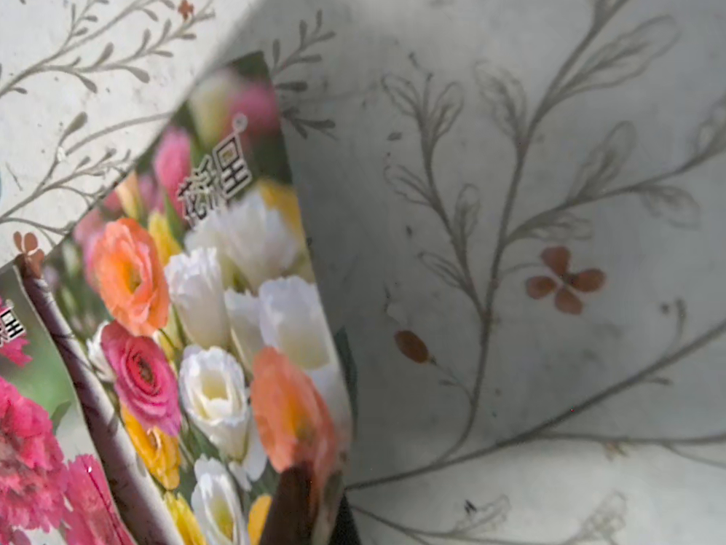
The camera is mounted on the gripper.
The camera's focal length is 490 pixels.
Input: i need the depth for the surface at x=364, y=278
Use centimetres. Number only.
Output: 10.9
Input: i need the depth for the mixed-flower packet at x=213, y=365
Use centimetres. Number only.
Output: 12.1
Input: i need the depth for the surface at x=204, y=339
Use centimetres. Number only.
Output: 12.1
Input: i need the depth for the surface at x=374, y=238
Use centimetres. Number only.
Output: 10.5
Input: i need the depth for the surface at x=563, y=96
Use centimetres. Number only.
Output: 8.5
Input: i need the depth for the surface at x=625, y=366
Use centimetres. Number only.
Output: 9.7
